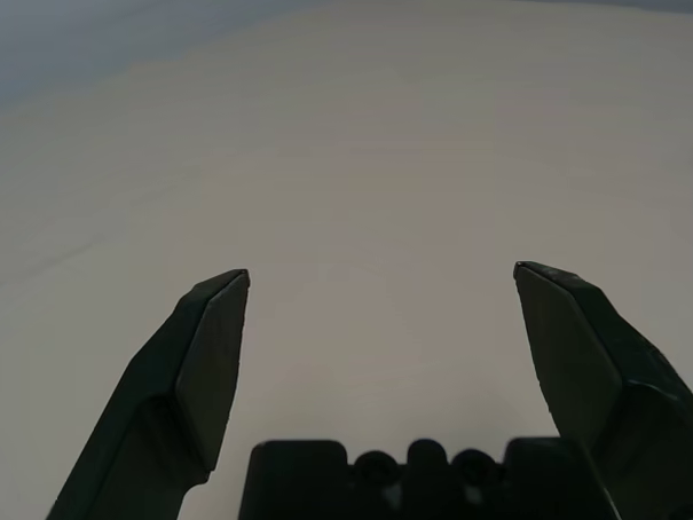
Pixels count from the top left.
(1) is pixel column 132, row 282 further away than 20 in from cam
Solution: No
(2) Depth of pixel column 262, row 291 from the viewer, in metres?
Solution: 0.309 m
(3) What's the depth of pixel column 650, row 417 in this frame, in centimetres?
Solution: 7.2 cm
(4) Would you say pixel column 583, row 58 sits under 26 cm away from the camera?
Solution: No
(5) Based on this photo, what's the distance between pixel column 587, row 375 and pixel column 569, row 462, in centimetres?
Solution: 2.9 cm
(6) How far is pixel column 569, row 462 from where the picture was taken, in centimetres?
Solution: 6.1 cm
